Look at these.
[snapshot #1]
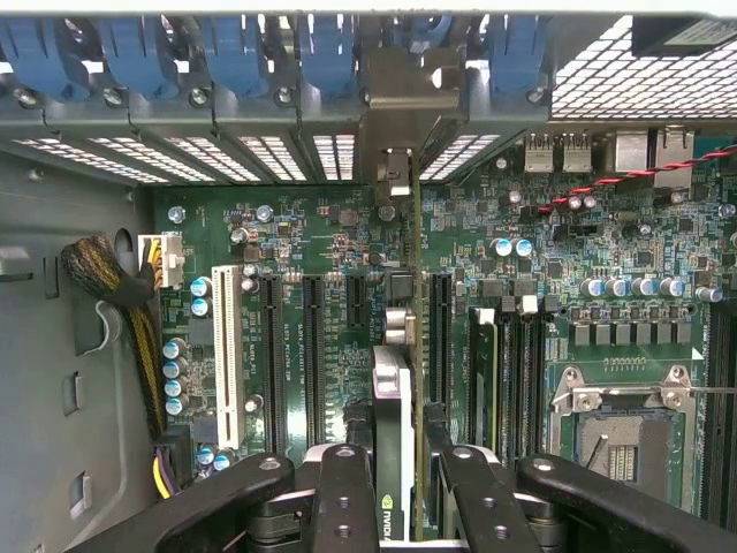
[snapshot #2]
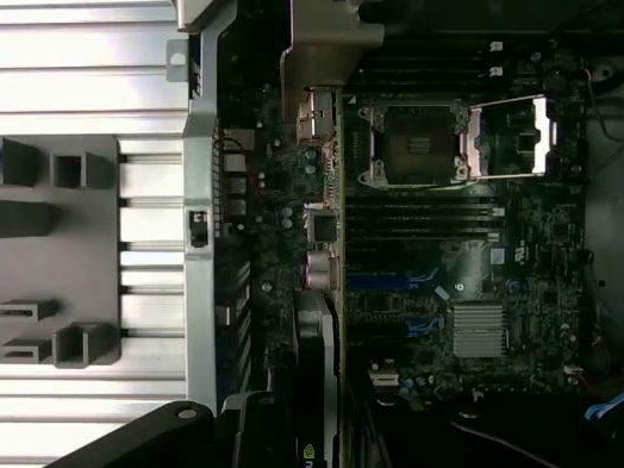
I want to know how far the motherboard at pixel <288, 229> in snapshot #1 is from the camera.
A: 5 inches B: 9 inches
B
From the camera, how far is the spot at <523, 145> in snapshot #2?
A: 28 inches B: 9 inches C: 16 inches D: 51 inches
C
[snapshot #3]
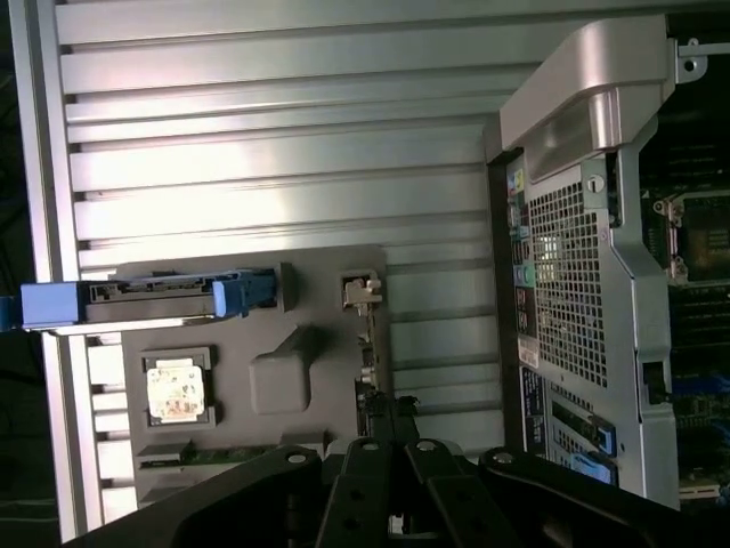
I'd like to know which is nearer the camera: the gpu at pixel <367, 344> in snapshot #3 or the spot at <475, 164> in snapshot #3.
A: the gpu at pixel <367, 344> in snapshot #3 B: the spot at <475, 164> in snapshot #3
A
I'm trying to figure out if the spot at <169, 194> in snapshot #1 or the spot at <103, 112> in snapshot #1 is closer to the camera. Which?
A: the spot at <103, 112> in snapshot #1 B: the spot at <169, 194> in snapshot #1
A
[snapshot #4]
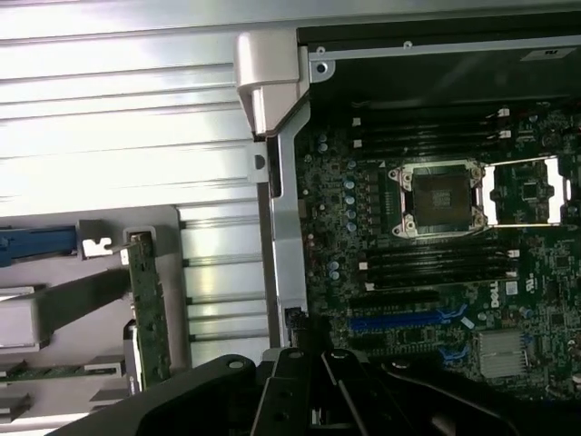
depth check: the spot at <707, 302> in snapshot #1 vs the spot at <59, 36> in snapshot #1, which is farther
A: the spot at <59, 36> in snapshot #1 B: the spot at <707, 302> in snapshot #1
B
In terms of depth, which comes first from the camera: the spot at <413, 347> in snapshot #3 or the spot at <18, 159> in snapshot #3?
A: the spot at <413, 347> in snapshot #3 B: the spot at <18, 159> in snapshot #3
A
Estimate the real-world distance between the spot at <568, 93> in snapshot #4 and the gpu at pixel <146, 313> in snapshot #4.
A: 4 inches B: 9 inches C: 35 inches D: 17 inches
D
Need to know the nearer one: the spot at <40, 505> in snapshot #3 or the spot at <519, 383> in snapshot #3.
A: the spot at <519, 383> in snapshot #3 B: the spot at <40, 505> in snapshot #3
A
